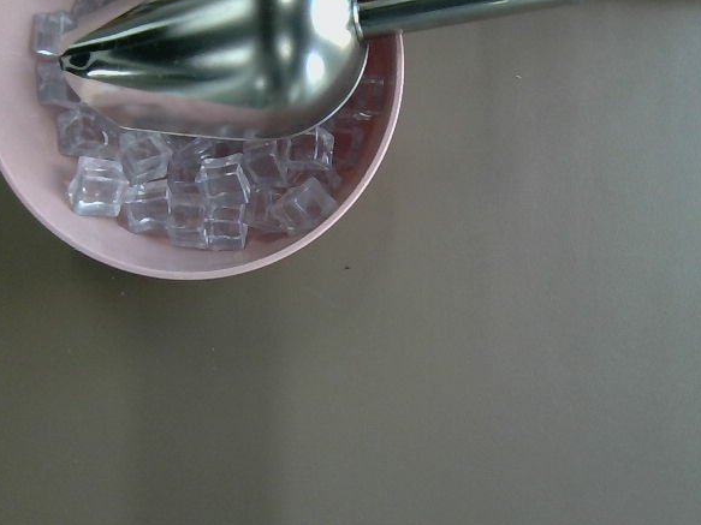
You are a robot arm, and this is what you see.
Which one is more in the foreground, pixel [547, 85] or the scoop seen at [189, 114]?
the scoop seen at [189, 114]
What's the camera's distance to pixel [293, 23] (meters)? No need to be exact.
around 0.24 m
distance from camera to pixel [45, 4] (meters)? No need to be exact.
around 0.28 m
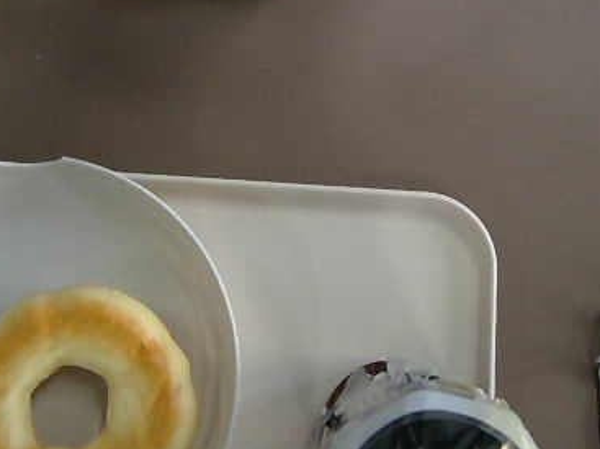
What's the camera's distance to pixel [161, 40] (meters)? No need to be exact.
around 0.38 m
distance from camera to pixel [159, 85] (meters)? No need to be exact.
around 0.38 m
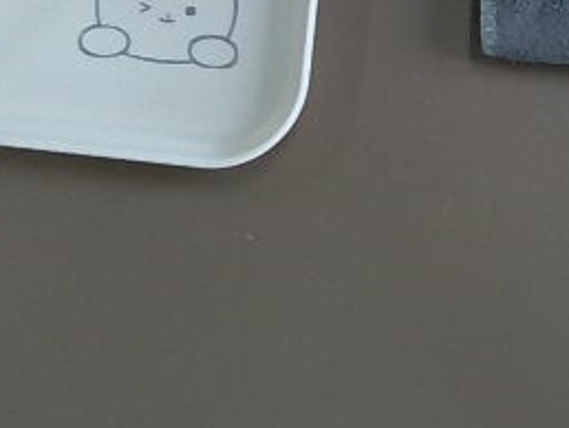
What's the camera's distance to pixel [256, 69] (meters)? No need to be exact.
around 0.37 m
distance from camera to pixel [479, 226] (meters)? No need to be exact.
around 0.35 m
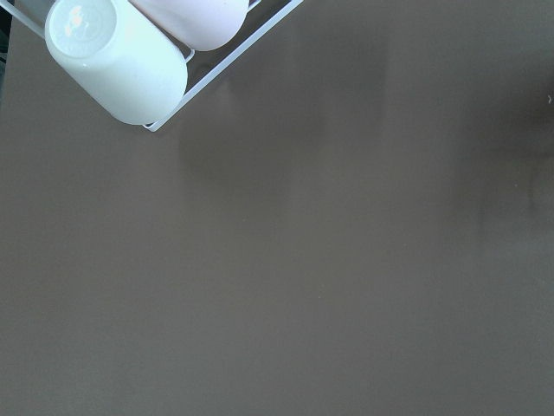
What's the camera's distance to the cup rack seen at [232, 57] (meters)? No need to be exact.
around 0.40 m
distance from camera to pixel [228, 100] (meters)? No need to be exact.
around 0.40 m
